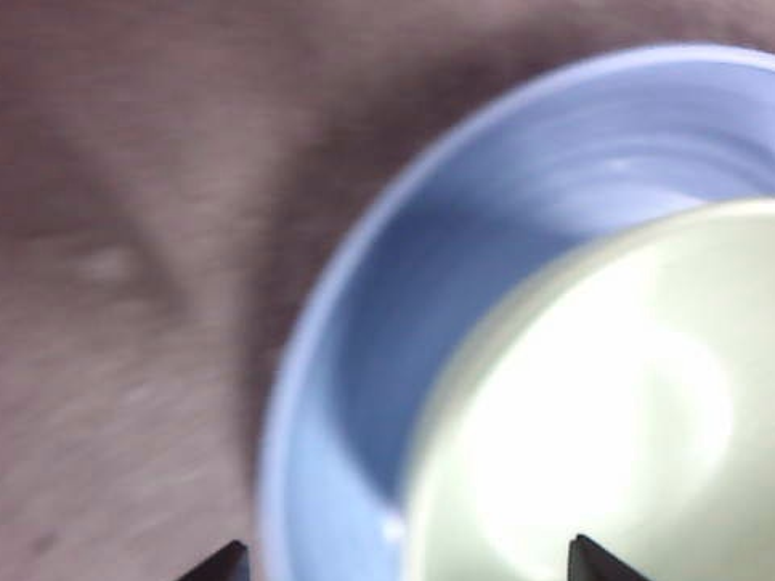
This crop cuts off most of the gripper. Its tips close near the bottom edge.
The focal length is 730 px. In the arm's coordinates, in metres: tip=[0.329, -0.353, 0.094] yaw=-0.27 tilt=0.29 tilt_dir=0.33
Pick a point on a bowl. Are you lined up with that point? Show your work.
Bowl: at (673, 482)
Where the gripper would land: (406, 541)
Error right in the image ≈ 0.092 m
Error up in the image ≈ -0.015 m (measured in the arm's xy plane; from this camera angle, the point appears above the landing spot)
Image right, in the arm's axes = (cos(yaw), sin(yaw)) = (cos(-0.27), sin(-0.27)) = (0.964, -0.267)
Image up, in the arm's axes = (-sin(yaw), cos(yaw)) = (0.267, 0.964)
Move = error right · image right + error up · image up = 0.092 · (0.964, -0.267) + (-0.015) · (0.267, 0.964) = (0.085, -0.039) m
New position = tip + move = (0.329, -0.353) + (0.085, -0.039) = (0.414, -0.392) m
Length of the move = √(0.085² + (-0.039)²) = 0.094 m
Lined up (within 0.02 m)? 0.094 ≥ 0.02, so no
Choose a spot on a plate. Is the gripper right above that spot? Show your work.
Plate: at (369, 400)
Where the gripper would land: (406, 541)
Error right in the image ≈ 0.003 m
Error up in the image ≈ 0.015 m
Image right, in the arm's axes = (cos(yaw), sin(yaw)) = (cos(-0.27), sin(-0.27)) = (0.964, -0.267)
Image up, in the arm's axes = (-sin(yaw), cos(yaw)) = (0.267, 0.964)
Move = error right · image right + error up · image up = 0.003 · (0.964, -0.267) + 0.015 · (0.267, 0.964) = (0.007, 0.014) m
New position = tip + move = (0.329, -0.353) + (0.007, 0.014) = (0.336, -0.339) m
Length of the move = √(0.007² + 0.014²) = 0.016 m
Lined up (within 0.02 m)? 0.016 < 0.02, so yes
